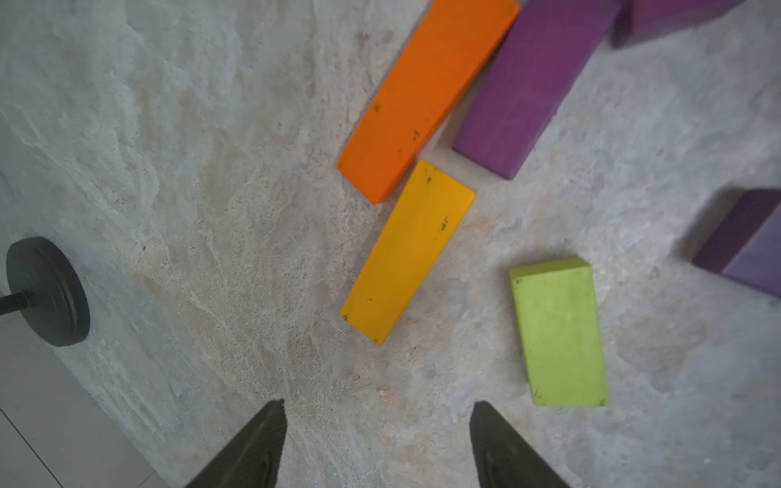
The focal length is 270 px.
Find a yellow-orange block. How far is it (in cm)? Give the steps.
Location: (435, 200)
Endpoints: (355, 327), (449, 176)
Apparent size = √((449 − 355)² + (327 − 176)²) = 178 px
Real size ≈ 8.8 cm
Distance from the camera = focal length × real size / apparent size = 270 × 8.8 / 178 = 13.3 cm
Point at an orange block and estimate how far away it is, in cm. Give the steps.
Location: (459, 34)
Endpoints: (393, 67), (453, 107)
Apparent size = √((453 − 393)² + (107 − 67)²) = 72 px
Real size ≈ 3.0 cm
Distance from the camera = focal length × real size / apparent size = 270 × 3.0 / 72 = 11.2 cm
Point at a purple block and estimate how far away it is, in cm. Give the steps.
Location: (557, 31)
Endpoints: (499, 52), (566, 94)
Apparent size = √((566 − 499)² + (94 − 52)²) = 79 px
Real size ≈ 2.9 cm
Distance from the camera = focal length × real size / apparent size = 270 × 2.9 / 79 = 9.9 cm
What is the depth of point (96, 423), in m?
0.355
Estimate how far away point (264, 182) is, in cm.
16.7
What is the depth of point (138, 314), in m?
0.247
